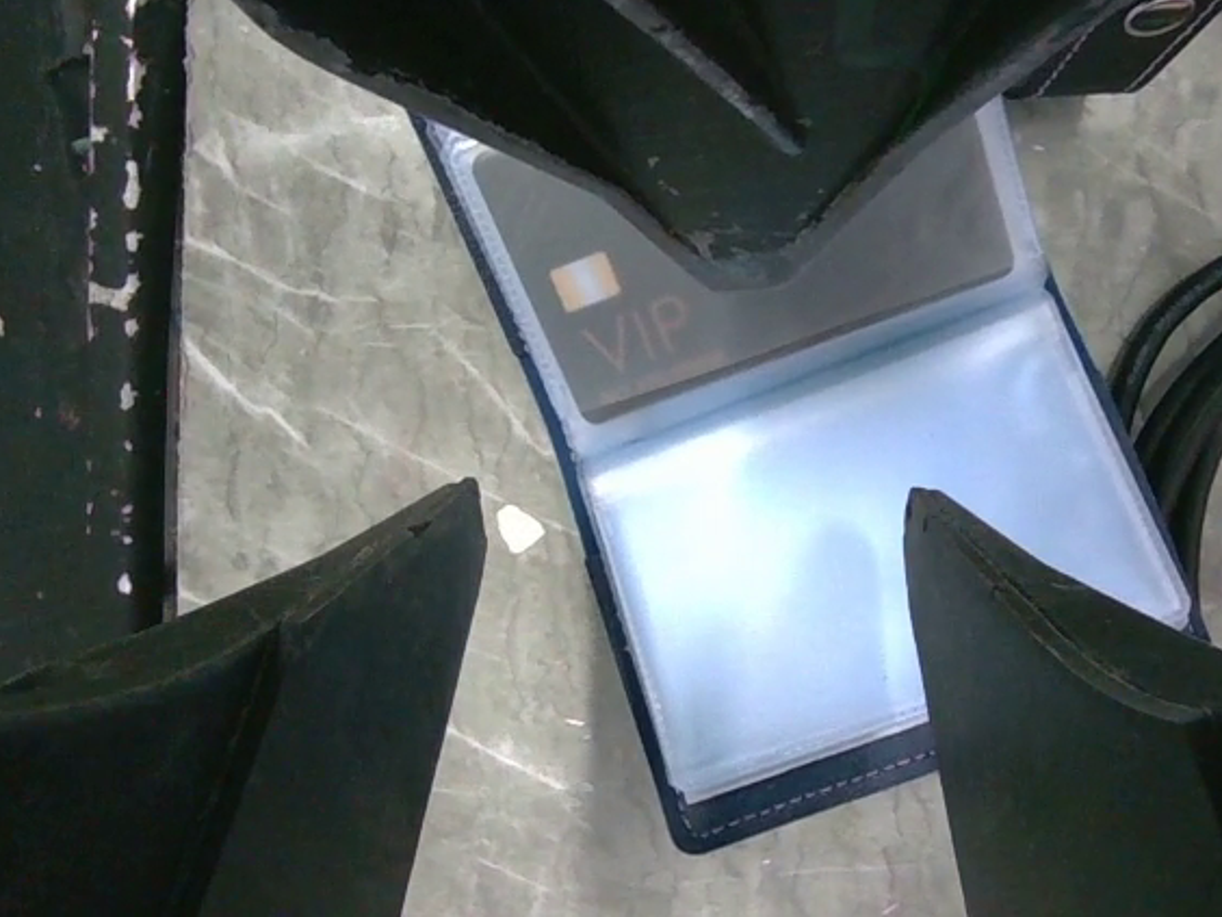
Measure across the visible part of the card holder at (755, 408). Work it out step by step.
True size ≈ 10.0 cm
Opposite edges: (568, 486), (1061, 310)
Size in the image = √((1061 − 568)² + (486 − 310)²) = 523 px
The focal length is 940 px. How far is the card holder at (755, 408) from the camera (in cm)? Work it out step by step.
Distance from the camera = focal length × true size / size in the image = 940 × 10.0 / 523 = 18.0 cm
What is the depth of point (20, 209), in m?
0.188
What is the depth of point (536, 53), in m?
0.082
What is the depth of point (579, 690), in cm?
20.0
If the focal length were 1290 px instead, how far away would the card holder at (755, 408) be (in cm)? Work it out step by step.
Distance from the camera = focal length × true size / size in the image = 1290 × 10.0 / 523 = 24.7 cm
